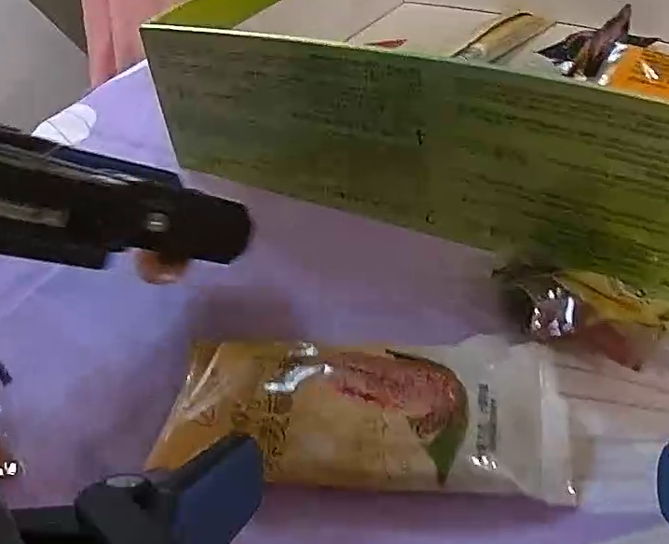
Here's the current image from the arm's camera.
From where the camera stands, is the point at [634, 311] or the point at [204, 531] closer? the point at [204, 531]
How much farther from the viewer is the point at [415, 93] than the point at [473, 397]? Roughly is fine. 0.03 m
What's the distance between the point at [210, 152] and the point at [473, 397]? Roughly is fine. 0.17 m
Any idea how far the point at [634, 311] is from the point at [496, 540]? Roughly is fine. 0.08 m
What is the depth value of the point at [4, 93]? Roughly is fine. 1.15 m
